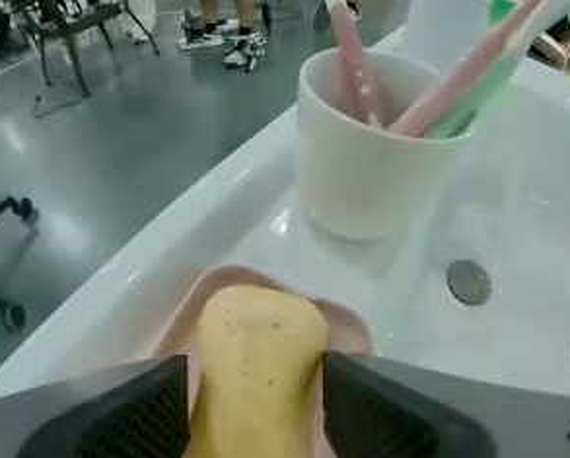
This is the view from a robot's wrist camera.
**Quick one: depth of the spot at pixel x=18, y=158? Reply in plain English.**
Looking through the camera, the spot at pixel x=18, y=158 is about 39.2 inches away.

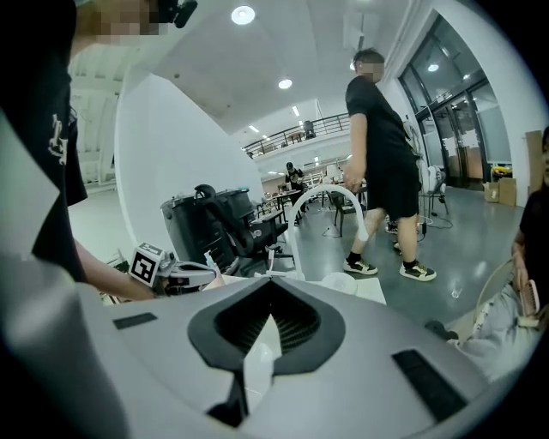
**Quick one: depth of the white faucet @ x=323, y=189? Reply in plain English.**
Looking through the camera, the white faucet @ x=323, y=189 is about 11.6 inches away.

